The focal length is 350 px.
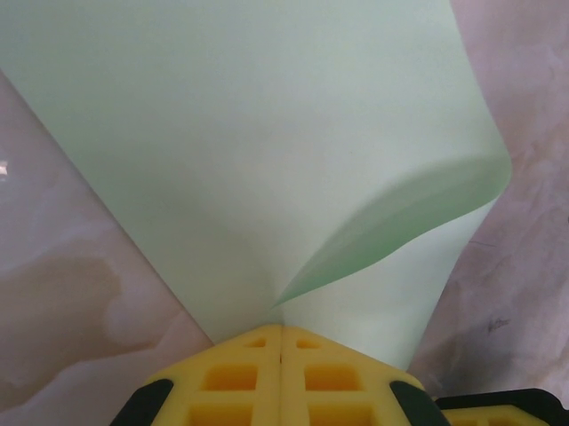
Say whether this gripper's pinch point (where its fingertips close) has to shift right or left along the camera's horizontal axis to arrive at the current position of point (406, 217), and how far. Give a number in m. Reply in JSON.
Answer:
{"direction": "right", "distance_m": 0.038}

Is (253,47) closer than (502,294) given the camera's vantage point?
Yes

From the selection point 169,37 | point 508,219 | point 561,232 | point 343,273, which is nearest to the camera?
point 169,37

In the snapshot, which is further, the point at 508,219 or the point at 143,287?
the point at 508,219

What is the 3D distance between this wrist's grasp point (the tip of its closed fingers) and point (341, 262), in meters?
0.027

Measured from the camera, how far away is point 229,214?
0.261ft

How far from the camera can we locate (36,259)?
0.212 ft

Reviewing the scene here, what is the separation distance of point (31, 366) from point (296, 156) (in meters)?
0.071

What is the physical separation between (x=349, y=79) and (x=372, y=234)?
4.3 centimetres

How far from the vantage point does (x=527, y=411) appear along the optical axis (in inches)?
4.09

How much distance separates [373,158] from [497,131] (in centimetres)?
5.4

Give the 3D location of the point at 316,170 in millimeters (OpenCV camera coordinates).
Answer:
(10, -11, 87)

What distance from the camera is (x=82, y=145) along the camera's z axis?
6.4 cm

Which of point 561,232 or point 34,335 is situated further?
point 561,232

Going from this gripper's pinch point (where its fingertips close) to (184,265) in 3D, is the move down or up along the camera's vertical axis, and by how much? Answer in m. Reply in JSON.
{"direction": "up", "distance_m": 0.023}

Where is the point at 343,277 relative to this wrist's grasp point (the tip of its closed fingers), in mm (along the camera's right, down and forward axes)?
(18, -17, 6)

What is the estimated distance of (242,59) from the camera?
73 mm

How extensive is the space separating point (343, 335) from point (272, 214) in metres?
0.046

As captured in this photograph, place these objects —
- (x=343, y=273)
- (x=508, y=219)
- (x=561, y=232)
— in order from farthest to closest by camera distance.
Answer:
(x=561, y=232), (x=508, y=219), (x=343, y=273)

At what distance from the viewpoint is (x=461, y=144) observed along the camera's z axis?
0.359ft

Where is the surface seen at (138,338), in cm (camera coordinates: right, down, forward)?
(-3.1, 2.7, 7.7)

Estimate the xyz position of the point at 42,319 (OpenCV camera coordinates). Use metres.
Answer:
(-0.046, 0.020, 0.067)

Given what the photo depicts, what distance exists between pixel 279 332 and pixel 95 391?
0.043 m

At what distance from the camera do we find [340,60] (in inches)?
3.27

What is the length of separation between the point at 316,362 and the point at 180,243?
0.038 meters

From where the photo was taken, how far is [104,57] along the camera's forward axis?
62 millimetres

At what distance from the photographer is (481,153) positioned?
115 mm
